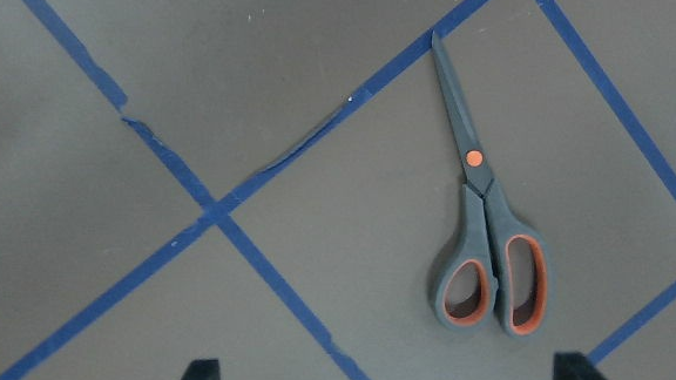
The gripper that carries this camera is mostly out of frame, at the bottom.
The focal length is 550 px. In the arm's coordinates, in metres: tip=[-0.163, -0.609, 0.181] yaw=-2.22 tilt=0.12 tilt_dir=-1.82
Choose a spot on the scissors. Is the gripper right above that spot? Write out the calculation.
Scissors: pixel (487, 256)
Going straight down, the gripper lands at: (331, 247)
Error right in the image ≈ 0.096 m
Error up in the image ≈ -0.007 m
Image right, in the arm's axes = (cos(yaw), sin(yaw)) = (cos(-2.22), sin(-2.22)) = (-0.605, -0.797)
Image up, in the arm's axes = (-sin(yaw), cos(yaw)) = (0.797, -0.605)
Move = error right · image right + error up · image up = 0.096 · (-0.605, -0.797) + (-0.007) · (0.797, -0.605) = (-0.064, -0.072) m
Goal = tip + move = (-0.163, -0.609) + (-0.064, -0.072) = (-0.227, -0.681) m
Length of the move = √((-0.064)² + (-0.072)²) = 0.096 m
Lined up (within 0.02 m)? 0.096 ≥ 0.02, so no
